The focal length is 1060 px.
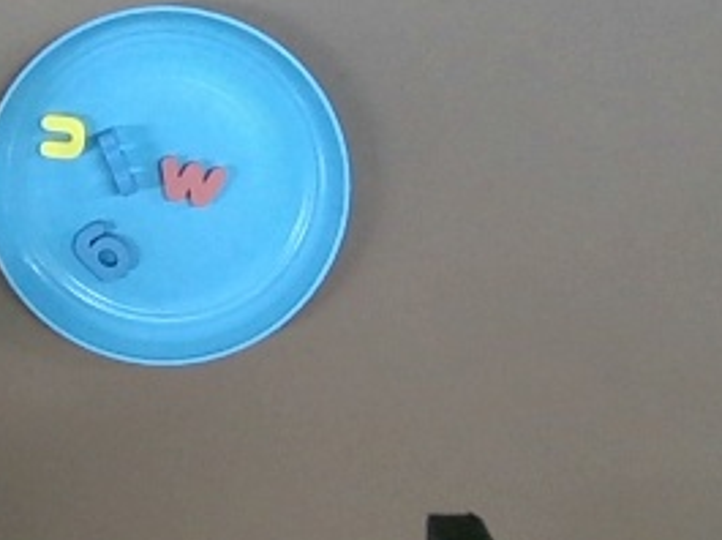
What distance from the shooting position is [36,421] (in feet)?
2.006

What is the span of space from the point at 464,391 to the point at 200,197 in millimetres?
194

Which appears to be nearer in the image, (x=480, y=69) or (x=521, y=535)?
(x=480, y=69)

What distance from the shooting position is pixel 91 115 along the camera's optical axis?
0.555 metres

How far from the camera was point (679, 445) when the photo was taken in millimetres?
676

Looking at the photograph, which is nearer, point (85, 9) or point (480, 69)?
point (85, 9)

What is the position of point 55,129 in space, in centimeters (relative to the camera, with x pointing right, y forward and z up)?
(-16.3, 54.7, 7.5)

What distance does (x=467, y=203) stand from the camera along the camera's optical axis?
607 mm

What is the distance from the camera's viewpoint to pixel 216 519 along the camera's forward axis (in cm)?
64.9

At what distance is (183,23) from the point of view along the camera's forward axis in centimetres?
53.8

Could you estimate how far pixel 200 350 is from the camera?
0.586m

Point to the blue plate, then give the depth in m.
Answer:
(238, 295), 0.594 m

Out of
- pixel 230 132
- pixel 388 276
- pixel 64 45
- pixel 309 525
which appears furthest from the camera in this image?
pixel 309 525

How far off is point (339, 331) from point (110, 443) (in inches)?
5.92

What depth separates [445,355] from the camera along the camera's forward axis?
2.083 ft

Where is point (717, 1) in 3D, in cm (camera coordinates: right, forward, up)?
(19.0, 59.0, 14.6)

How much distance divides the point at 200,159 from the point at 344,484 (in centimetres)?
21.7

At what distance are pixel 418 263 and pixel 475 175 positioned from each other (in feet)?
0.193
